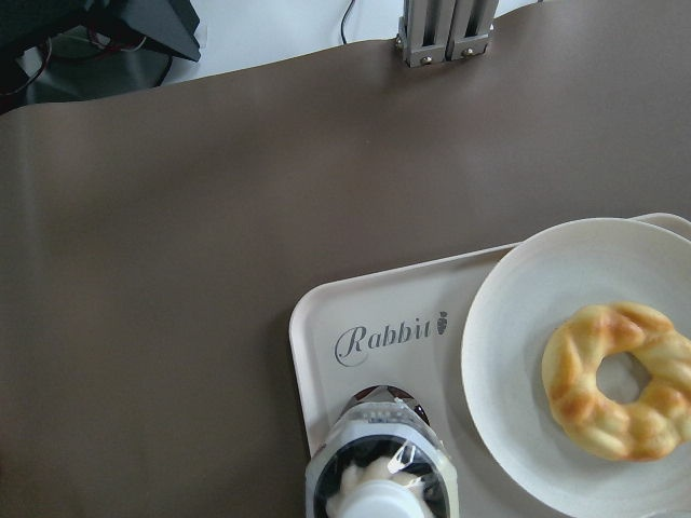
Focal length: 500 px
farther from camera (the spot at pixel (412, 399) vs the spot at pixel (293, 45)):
spot at pixel (293, 45)
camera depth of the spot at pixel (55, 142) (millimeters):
420
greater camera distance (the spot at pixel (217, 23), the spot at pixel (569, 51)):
spot at pixel (217, 23)
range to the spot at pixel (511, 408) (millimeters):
349
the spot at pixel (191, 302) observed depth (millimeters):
387
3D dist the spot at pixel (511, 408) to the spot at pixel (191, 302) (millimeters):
249
